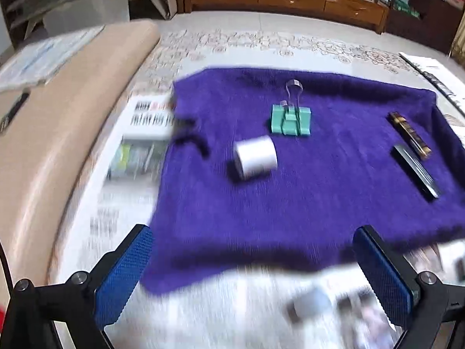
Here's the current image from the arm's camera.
From the camera's view, relative to the purple towel at (338, 179), the white roll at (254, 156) is on the left.
The vertical direction in the picture that takes the purple towel at (338, 179) to the green binder clip is up.
As the camera sees it, getting the green binder clip at (288, 119) to the white roll at (254, 156) takes a move of 1.4 inches left, 1.5 inches down and 1.9 inches back.
